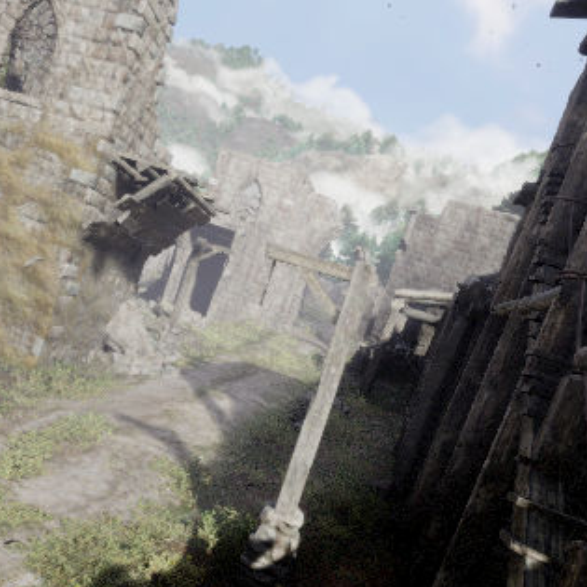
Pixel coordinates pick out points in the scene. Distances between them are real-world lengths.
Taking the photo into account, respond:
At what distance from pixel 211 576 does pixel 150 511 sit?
5.45ft

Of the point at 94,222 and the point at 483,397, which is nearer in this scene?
the point at 483,397

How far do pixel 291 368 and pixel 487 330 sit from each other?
16715 millimetres

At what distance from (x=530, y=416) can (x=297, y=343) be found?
98.2ft

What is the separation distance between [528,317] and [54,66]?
13.5 meters

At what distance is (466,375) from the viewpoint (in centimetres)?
1215

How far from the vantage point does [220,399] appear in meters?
18.3

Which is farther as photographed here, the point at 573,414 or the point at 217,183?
the point at 217,183

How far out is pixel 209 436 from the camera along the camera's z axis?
14302mm

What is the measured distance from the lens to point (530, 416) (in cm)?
672

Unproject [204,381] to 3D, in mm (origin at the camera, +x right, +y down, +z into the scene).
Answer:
(-3157, 3042, 20119)

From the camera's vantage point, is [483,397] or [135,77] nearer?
[483,397]

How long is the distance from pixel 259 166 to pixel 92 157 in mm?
25074

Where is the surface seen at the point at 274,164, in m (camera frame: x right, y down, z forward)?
(-1.47, -8.32, 39.76)

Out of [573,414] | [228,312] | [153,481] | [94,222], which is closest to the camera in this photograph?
[573,414]

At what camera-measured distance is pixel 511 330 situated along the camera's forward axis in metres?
9.79

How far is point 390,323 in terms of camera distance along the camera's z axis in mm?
26830

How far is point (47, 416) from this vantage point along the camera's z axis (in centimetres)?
1184

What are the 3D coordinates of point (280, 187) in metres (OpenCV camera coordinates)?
(-1.10, -6.83, 39.57)

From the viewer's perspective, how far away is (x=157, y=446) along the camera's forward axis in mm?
12399

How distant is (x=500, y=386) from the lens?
31.9 feet

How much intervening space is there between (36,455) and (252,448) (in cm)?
578

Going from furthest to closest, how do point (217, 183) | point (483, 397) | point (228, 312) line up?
point (217, 183), point (228, 312), point (483, 397)
